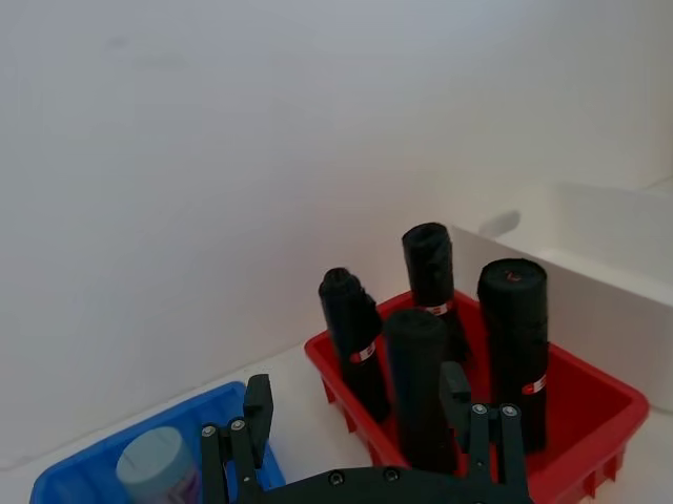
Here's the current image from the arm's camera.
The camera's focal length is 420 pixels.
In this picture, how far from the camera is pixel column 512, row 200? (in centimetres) around 57.0 centimetres
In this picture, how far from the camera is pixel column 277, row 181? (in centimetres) around 46.2 centimetres
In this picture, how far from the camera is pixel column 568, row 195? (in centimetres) around 56.0 centimetres
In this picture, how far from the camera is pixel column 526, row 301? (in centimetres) around 28.1 centimetres
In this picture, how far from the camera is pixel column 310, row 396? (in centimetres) around 45.6 centimetres
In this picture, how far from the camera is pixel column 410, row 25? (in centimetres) around 47.0 centimetres
